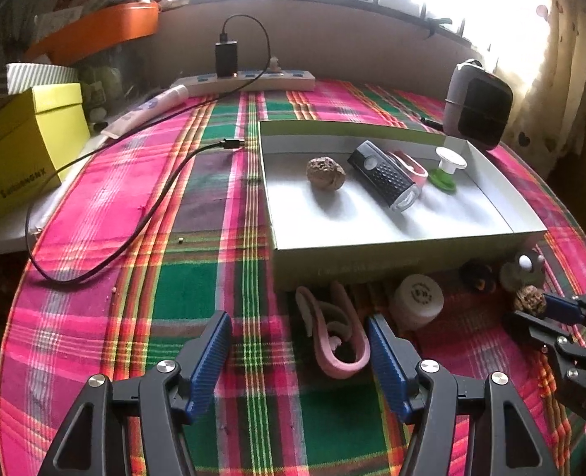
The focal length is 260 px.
Question: Need depth of pixel [377, 119] from the camera.
A) 32.9 cm
B) 52.7 cm
C) 20.5 cm
D) 84.3 cm
Answer: A)

Question: Seen from the camera, which is farther off, pixel [234, 241] or pixel [442, 434]?
A) pixel [442, 434]
B) pixel [234, 241]
Answer: B)

Question: Which is closer to where the photo was taken from, pixel [131, 326] or pixel [230, 432]?
A) pixel [131, 326]
B) pixel [230, 432]
Answer: B)

Question: Give me the range from the camera to pixel [277, 155].
A) 6.0 cm
B) 3.1 cm
C) 22.8 cm
D) 11.7 cm
Answer: C)

Question: camera to pixel [135, 203] distance pls
A) 8.4 cm
B) 18.0 cm
C) 82.4 cm
D) 38.5 cm
Answer: B)

Question: Can you measure pixel [131, 326] to pixel [135, 203]?
A) 15.3 cm
B) 10.8 cm
C) 5.4 cm
D) 7.7 cm
Answer: B)

